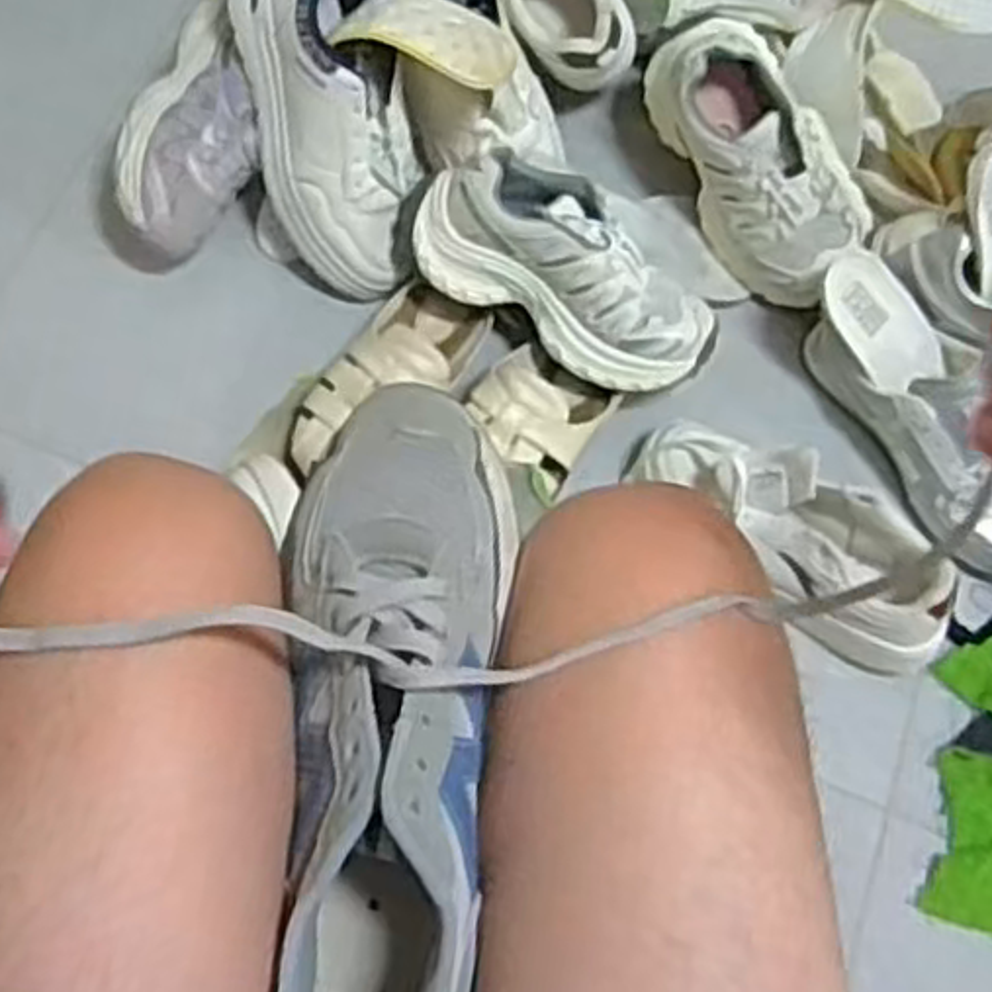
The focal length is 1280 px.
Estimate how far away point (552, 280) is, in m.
0.97
